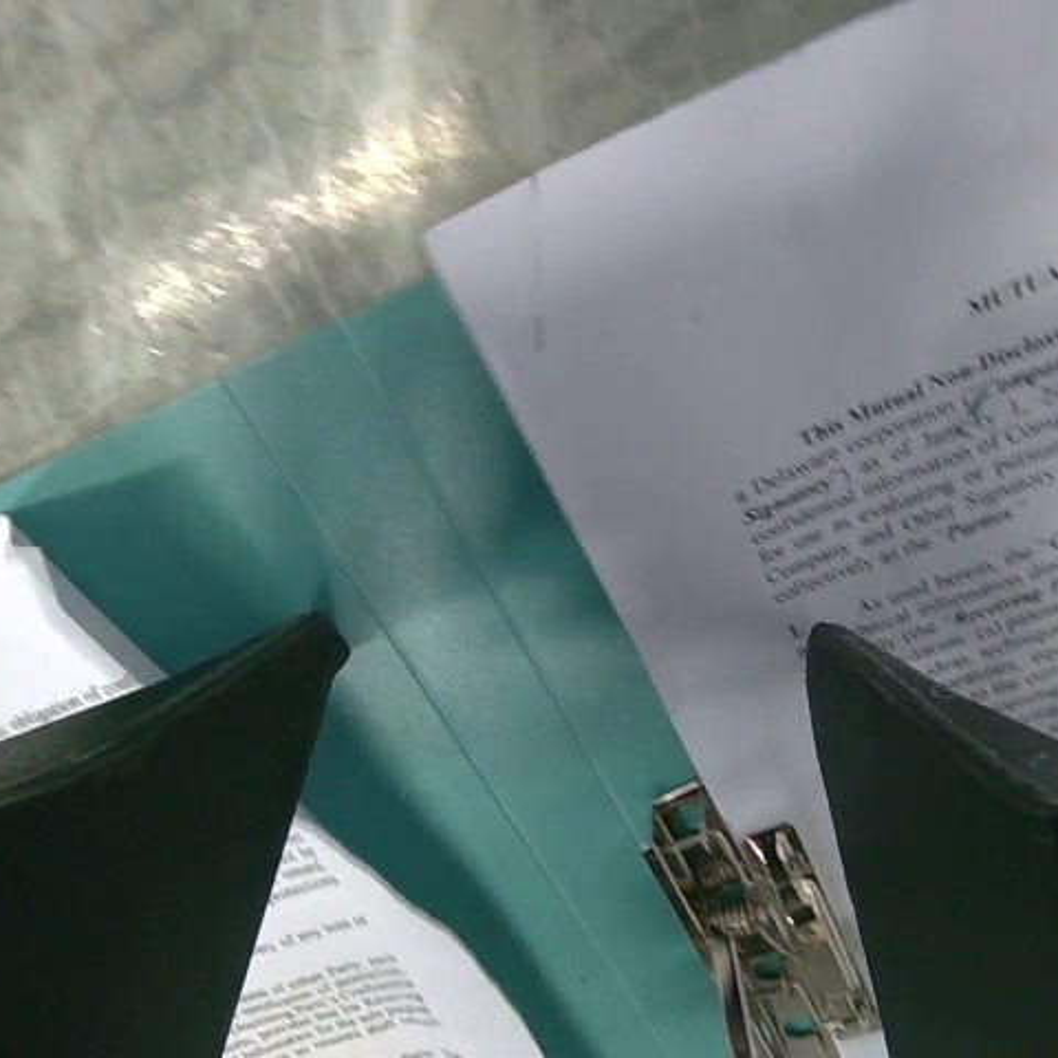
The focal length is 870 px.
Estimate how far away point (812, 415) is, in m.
0.134
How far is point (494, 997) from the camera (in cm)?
19.1
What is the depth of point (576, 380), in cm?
13.2
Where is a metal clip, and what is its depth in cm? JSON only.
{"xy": [748, 898], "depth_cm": 17.8}
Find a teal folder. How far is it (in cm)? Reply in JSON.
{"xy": [351, 474], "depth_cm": 13.8}
